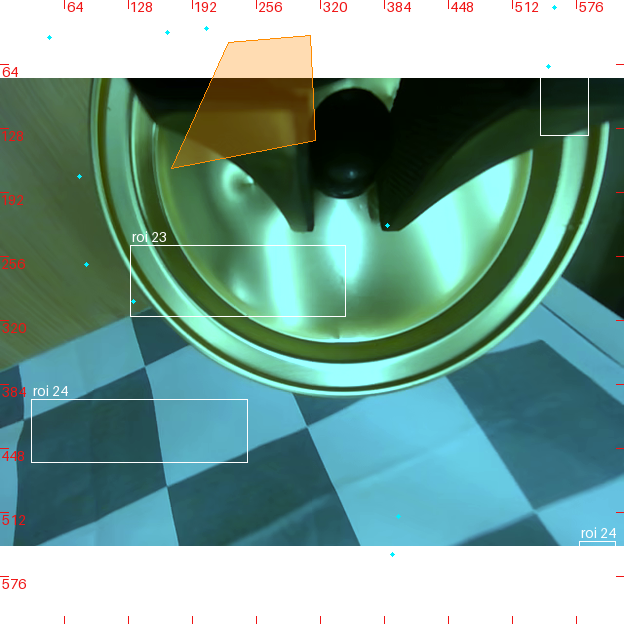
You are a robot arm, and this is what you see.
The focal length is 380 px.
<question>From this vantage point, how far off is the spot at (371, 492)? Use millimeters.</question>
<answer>358</answer>
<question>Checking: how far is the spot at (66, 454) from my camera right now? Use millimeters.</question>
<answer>425</answer>
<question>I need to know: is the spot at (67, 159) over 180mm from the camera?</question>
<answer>Yes</answer>
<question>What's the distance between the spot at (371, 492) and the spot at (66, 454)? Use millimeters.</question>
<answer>340</answer>
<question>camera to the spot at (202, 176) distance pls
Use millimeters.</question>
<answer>140</answer>
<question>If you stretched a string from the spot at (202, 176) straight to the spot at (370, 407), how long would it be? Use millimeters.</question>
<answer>327</answer>
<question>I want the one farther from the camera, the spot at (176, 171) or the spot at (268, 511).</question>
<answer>spot at (268, 511)</answer>
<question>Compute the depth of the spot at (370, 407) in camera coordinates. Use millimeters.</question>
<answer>408</answer>
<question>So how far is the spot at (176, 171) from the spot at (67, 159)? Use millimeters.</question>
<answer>316</answer>
